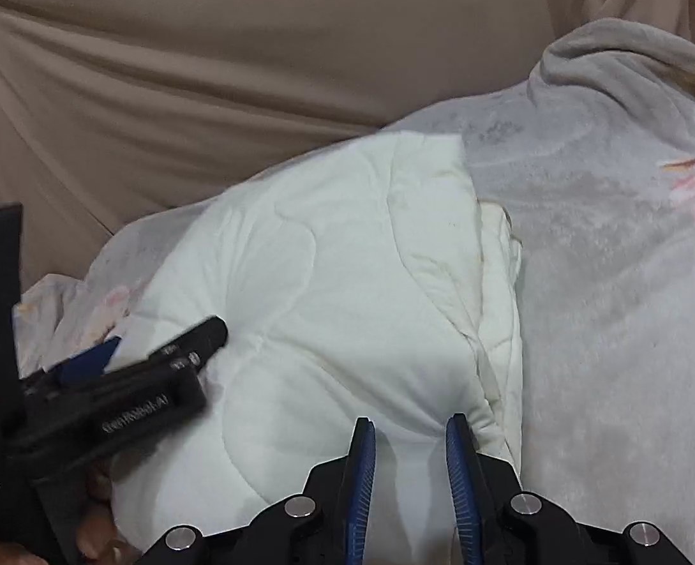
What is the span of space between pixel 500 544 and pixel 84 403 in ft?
0.475

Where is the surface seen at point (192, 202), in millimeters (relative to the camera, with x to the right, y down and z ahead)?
(-323, -170, 767)

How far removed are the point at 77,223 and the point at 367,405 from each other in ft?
3.117

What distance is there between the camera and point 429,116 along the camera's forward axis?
0.579m

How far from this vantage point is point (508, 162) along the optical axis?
1.310ft

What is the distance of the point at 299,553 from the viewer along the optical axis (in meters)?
0.063

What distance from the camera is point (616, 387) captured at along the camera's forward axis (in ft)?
0.488

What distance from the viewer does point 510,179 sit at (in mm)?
373

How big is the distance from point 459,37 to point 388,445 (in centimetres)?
60.9

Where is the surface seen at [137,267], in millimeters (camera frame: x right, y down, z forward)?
(-406, -39, 687)

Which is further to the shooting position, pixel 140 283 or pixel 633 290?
pixel 140 283

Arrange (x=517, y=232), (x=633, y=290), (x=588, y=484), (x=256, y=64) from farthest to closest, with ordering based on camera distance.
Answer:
(x=256, y=64), (x=517, y=232), (x=633, y=290), (x=588, y=484)

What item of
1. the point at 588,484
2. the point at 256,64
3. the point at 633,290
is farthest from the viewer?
the point at 256,64

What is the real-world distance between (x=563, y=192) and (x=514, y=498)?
33.1 cm

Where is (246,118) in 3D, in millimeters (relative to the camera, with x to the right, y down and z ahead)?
(-184, -289, 639)

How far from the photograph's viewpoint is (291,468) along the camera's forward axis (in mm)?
125

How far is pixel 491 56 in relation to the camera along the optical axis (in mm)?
530

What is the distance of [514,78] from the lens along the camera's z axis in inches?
21.66

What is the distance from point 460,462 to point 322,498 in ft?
0.117

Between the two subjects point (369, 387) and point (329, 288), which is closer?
point (369, 387)

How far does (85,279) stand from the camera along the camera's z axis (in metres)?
0.809

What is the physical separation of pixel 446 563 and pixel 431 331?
80mm

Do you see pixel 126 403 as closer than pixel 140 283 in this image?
Yes
